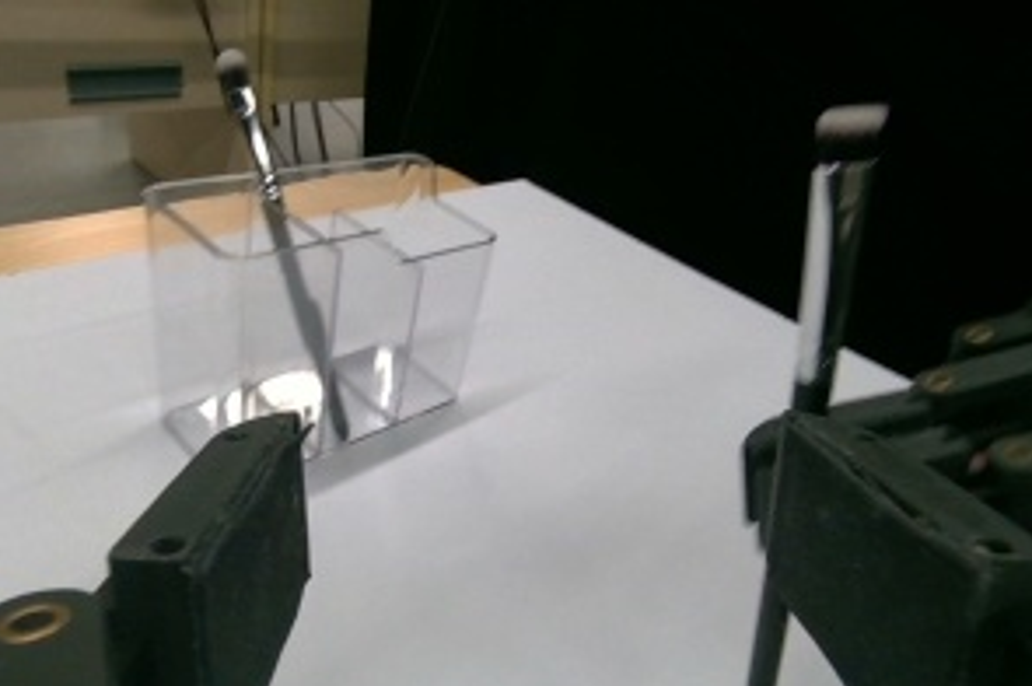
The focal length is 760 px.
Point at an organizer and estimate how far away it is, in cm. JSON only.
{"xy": [316, 292], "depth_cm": 26.5}
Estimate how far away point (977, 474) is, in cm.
14.8
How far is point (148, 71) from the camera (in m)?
1.405
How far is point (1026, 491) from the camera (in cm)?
14.0
